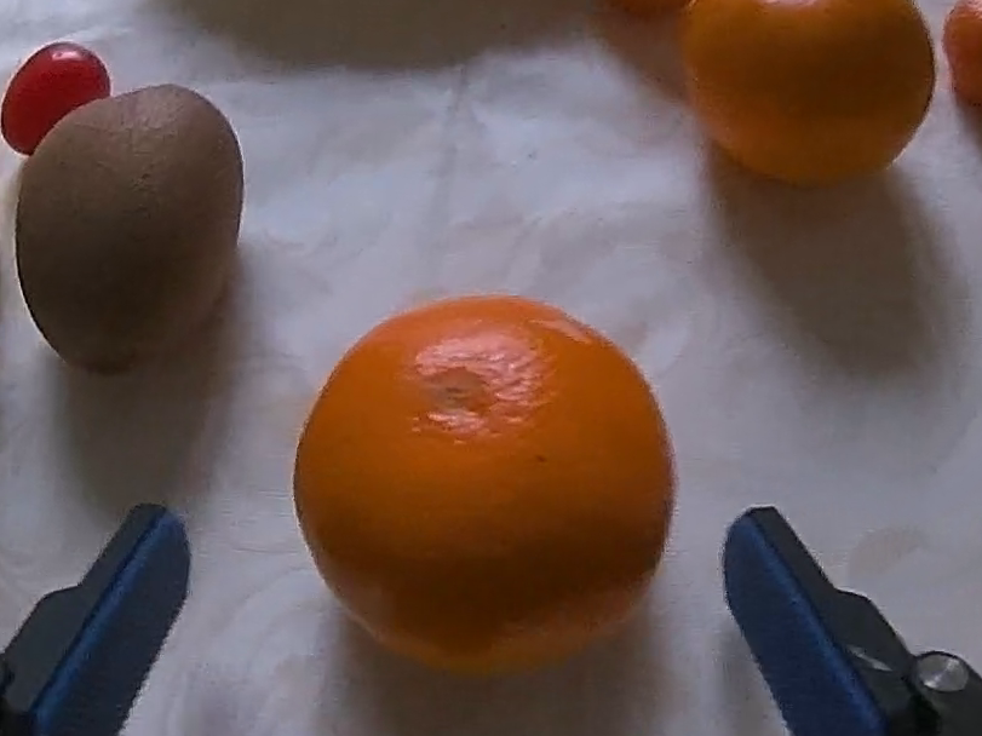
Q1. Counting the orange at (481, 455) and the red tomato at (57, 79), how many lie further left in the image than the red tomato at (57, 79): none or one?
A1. none

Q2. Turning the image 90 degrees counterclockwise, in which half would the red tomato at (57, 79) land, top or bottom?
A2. bottom

